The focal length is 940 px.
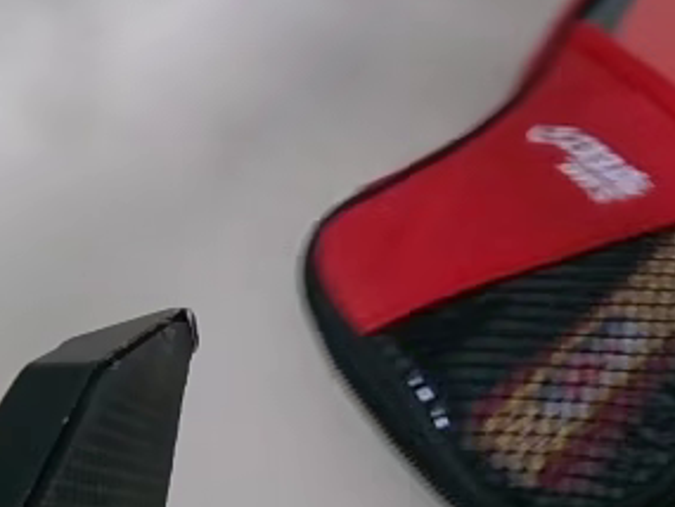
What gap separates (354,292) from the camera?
9.64 inches

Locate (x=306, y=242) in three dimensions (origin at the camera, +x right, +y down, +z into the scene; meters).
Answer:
(-0.008, -0.003, 0.264)

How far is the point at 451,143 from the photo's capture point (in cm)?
26.4

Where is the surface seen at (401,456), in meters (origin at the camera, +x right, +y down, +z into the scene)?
(0.017, 0.053, 0.246)

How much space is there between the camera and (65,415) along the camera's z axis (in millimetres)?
74

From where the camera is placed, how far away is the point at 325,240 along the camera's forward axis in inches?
10.11

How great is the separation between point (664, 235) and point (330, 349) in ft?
0.30

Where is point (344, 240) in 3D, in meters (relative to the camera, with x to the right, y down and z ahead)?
(0.002, -0.003, 0.254)

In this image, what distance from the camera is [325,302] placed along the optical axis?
24.9 centimetres

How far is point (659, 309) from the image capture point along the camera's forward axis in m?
0.22

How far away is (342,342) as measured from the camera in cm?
24.3

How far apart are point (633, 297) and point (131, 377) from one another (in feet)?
0.54

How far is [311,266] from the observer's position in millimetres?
256

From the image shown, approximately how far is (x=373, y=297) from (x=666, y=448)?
3.20 inches

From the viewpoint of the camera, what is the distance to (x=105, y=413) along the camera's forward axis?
79mm

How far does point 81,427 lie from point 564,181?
19.2cm
